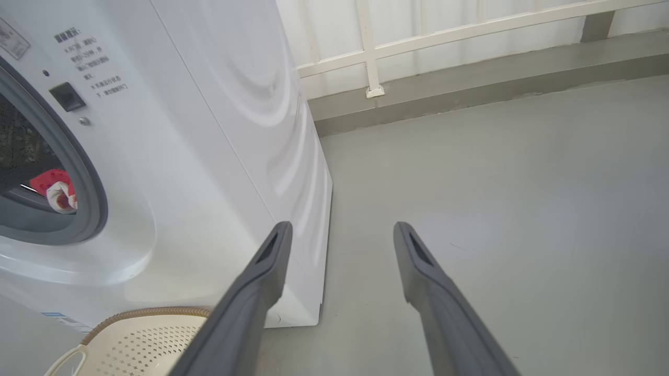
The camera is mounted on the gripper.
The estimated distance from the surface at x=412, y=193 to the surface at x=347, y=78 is 0.70 m.
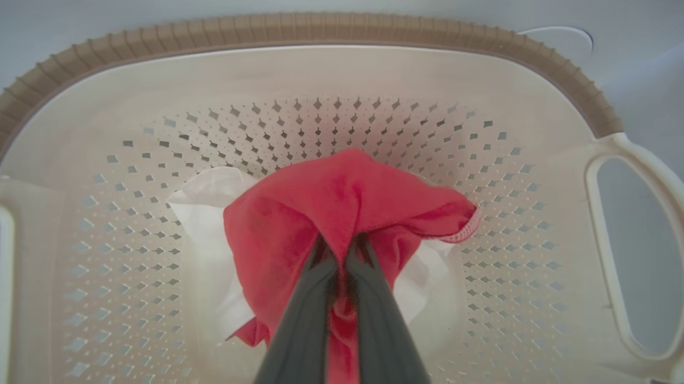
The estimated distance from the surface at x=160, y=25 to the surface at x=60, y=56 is 0.06 m.
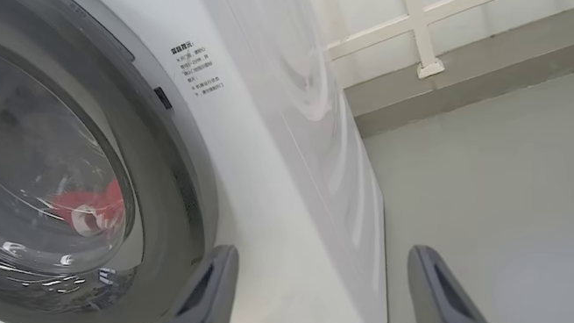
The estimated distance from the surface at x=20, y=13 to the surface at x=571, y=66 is 1.22 m.
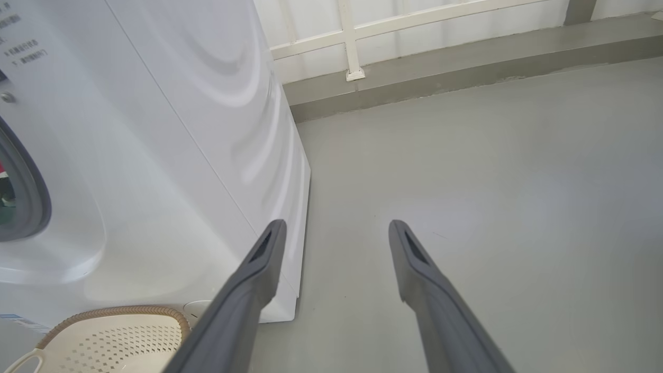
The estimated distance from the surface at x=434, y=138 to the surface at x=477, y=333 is 0.82 m.
